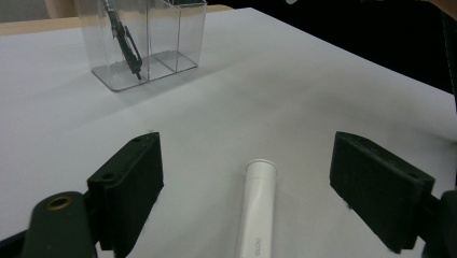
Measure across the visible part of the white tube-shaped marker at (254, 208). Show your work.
True span ≈ 2.1 cm
Endpoints: (243, 207), (273, 210)
Span in the image = √((273 - 243)² + (210 - 207)²) = 30 px
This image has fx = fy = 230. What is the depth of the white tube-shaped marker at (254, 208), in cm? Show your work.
Depth = focal length · true span / span in the image = 230 · 2.1 / 30 = 16.1 cm
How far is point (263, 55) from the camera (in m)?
0.408
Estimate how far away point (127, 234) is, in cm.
6.8
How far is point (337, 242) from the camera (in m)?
0.175
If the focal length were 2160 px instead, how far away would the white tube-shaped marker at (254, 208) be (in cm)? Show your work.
Depth = focal length · true span / span in the image = 2160 · 2.1 / 30 = 151.2 cm
